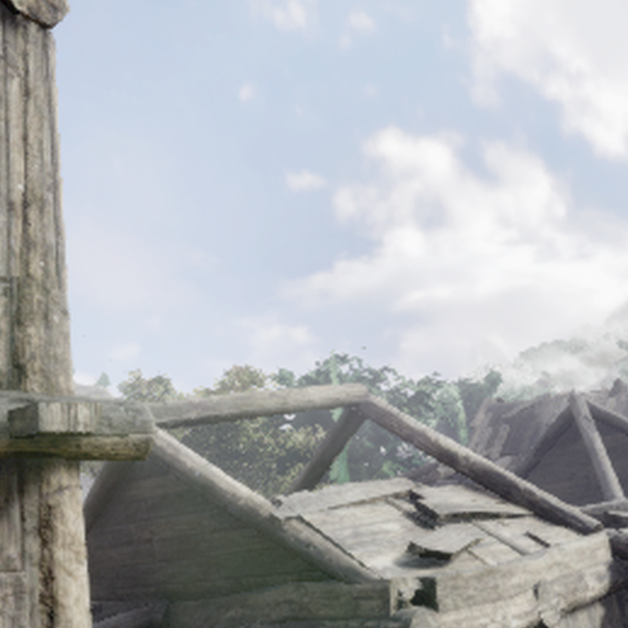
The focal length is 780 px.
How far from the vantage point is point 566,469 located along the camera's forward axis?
861 inches

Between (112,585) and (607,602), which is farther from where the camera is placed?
(112,585)

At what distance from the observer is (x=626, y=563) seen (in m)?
11.7

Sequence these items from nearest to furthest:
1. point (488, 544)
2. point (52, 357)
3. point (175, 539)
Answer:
point (52, 357)
point (488, 544)
point (175, 539)

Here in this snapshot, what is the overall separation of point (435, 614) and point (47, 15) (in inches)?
279

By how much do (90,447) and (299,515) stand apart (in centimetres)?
637

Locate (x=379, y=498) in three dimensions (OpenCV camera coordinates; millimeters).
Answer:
(981, 2592, 11040)

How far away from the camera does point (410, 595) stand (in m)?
8.63

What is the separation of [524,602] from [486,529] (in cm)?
144

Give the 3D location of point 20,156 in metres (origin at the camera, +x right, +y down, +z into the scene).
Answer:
(-1.52, -0.84, 4.22)

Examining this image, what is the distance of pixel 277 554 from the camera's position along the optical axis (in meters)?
9.92

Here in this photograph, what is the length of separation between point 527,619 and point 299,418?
32.3 meters

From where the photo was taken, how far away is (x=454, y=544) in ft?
32.2

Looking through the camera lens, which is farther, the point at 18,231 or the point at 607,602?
the point at 607,602

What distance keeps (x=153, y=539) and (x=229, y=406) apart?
7.81 ft

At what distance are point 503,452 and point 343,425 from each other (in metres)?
19.6

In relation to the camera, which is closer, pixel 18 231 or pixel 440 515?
pixel 18 231

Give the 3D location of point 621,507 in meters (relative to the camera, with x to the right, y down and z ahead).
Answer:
(6.07, 3.78, 14.84)

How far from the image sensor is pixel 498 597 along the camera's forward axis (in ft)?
30.8

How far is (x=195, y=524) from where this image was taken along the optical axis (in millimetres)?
11092

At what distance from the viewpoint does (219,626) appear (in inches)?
410

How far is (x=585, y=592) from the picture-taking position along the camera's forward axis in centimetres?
1062

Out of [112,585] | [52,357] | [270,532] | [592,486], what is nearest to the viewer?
[52,357]
